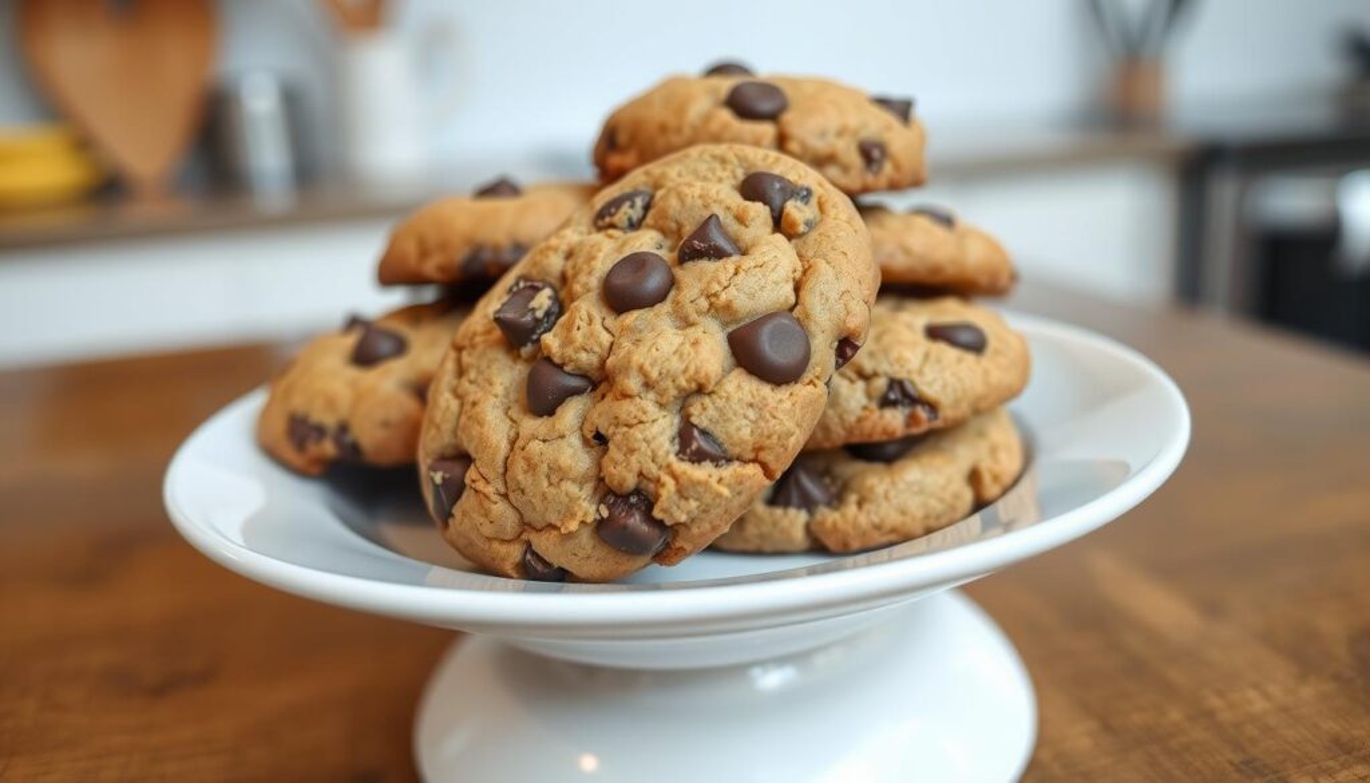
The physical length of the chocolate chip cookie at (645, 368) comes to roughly ninety-seven millimetres.
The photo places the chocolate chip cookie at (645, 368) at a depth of three hundred twenty-seven millimetres.
